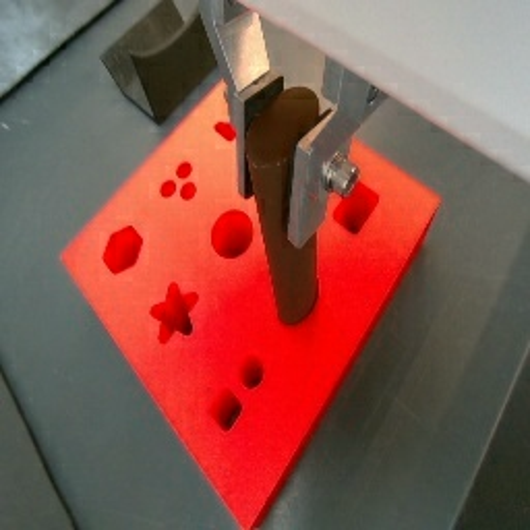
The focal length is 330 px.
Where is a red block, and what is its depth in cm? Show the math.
Position in the image: (193, 317)
Endpoints: (99, 213), (350, 363)
Span in pixels = √((350 - 99)² + (363 - 213)²) = 292 px
True span ≈ 23.2 cm
Depth = focal length × true span / span in pixels = 330 × 23.2 / 292 = 26.2 cm
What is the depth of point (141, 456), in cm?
25.7
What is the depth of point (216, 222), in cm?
27.1
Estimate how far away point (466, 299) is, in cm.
26.7
